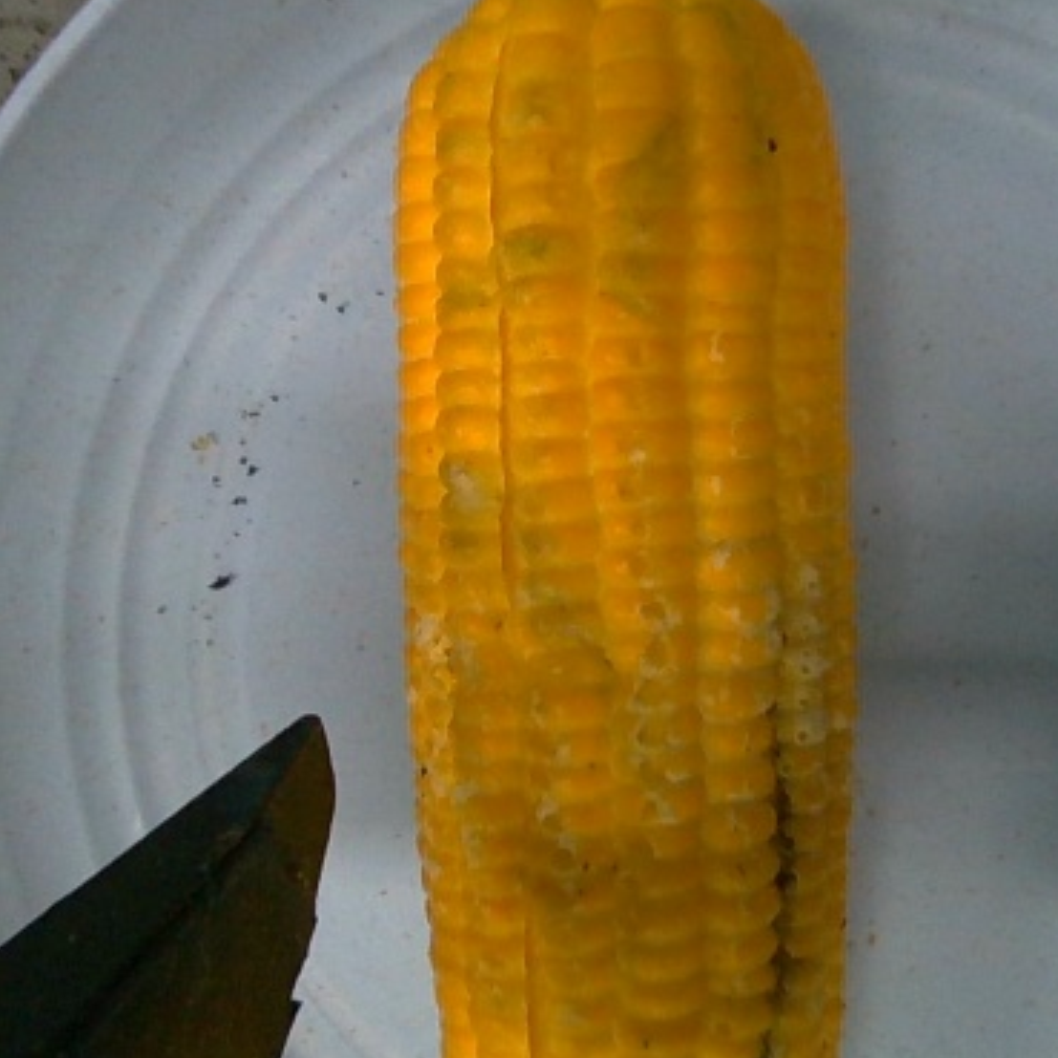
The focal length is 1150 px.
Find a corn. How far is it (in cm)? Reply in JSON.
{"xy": [623, 460], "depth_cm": 10.6}
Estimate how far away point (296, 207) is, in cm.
14.8
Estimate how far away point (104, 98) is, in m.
0.134
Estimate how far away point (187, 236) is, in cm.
14.6
